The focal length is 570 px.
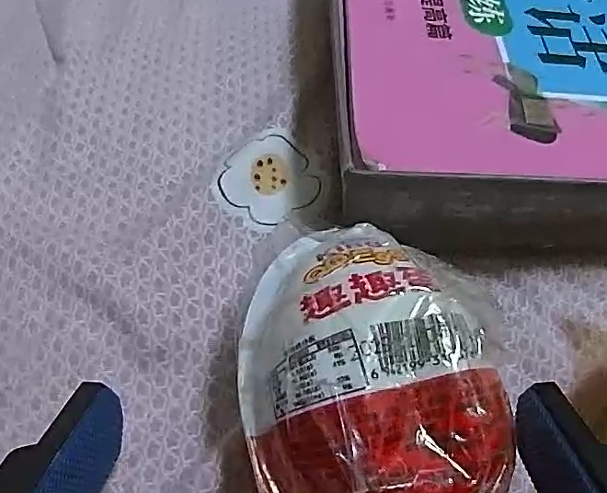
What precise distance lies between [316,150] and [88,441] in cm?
10.8

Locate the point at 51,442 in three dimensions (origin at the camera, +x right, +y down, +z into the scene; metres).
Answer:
(-0.044, 0.034, 0.089)

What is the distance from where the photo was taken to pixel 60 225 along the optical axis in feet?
0.504

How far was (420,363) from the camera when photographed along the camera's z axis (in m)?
0.093

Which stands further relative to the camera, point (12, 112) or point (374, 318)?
point (12, 112)

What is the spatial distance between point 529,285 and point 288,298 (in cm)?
7.9

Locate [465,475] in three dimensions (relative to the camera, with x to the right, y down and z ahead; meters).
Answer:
(0.027, 0.038, 0.087)

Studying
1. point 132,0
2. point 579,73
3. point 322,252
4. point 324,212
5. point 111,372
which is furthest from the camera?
point 132,0

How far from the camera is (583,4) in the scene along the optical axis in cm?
20.9

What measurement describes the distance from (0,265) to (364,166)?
0.105 m

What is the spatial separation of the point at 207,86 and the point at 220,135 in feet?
0.076

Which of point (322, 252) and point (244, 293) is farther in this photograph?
point (244, 293)

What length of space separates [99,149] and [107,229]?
31mm

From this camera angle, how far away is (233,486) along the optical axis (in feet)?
0.391

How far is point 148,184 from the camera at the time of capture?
16.2cm

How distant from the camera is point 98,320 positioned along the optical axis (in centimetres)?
14.0

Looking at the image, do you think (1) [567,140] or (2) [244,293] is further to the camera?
(1) [567,140]

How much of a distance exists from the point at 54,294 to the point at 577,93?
7.20 inches

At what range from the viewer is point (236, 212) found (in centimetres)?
15.9

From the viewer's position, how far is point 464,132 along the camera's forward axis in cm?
17.3

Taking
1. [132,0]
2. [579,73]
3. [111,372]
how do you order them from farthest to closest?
[132,0], [579,73], [111,372]

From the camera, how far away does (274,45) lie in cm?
19.5

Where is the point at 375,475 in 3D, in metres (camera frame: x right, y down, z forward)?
(0.011, 0.036, 0.085)
